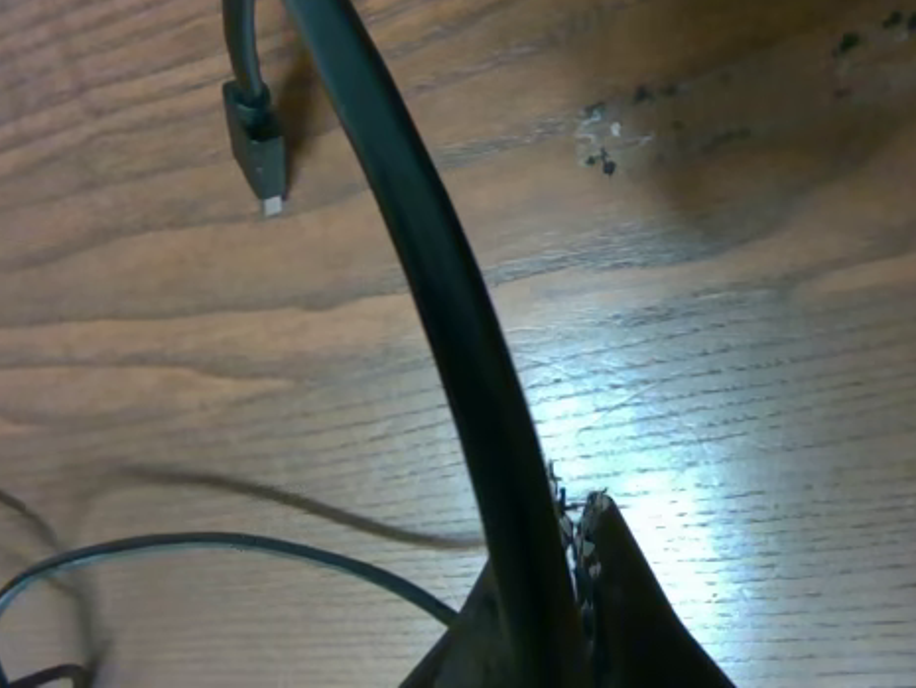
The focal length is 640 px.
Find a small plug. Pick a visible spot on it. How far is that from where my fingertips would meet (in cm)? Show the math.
Where the fingertips would meet: at (554, 565), depth ≈ 9.5 cm
Small plug: at (257, 142), depth ≈ 15.3 cm
Forward = object depth - fingertip depth = 15.3 - 9.5 = 5.8 cm
Right of the fingertips ≈ -7.2 cm
Down from the fingertips ≈ -8.0 cm
Total distance = sqrt(forward^2 + right^2 + down^2) = sqrt(5.8^2 + (-7.2)^2 + (-8.0)^2) = 12.2 cm
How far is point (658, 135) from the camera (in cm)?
14.1
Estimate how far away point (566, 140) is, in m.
0.145
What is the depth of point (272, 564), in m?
0.209
